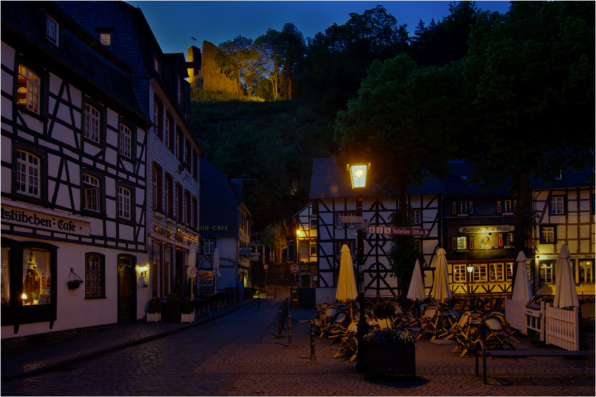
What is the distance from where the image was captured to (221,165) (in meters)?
68.9

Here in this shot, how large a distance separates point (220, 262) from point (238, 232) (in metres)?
2.94

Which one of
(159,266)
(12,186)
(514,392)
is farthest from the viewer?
(159,266)

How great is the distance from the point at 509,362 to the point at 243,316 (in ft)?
51.8

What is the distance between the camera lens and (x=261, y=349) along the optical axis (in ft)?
43.5

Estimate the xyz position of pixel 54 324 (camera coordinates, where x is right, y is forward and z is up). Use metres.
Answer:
(-6.66, 15.12, -3.44)

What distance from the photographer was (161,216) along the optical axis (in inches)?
938

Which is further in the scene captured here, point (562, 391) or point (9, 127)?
point (9, 127)

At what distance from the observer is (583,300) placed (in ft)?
57.7

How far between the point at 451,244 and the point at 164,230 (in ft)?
65.2

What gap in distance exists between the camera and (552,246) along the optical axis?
35562 mm

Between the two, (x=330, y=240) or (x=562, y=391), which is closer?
(x=562, y=391)

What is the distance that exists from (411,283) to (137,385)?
43.3 ft

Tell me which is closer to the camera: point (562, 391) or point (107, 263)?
point (562, 391)

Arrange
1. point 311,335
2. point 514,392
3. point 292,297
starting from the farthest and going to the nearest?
point 292,297 → point 311,335 → point 514,392

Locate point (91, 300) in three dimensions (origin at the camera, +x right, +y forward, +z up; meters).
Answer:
(-6.49, 17.38, -3.20)

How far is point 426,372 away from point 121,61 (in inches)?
674

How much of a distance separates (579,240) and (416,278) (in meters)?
20.7

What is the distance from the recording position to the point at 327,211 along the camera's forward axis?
35.8 meters

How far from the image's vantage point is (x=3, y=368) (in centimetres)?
1026

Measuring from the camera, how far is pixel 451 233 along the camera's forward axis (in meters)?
36.5

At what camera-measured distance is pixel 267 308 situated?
100ft

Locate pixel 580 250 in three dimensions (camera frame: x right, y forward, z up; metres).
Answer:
(17.97, 35.22, -3.34)
